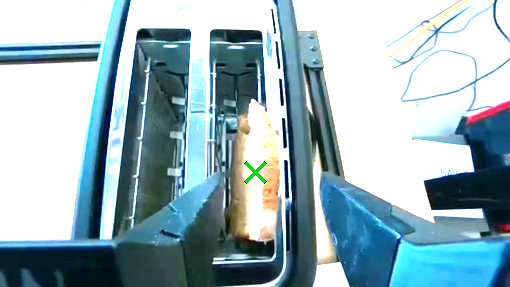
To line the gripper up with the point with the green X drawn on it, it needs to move 0.01 metres left.
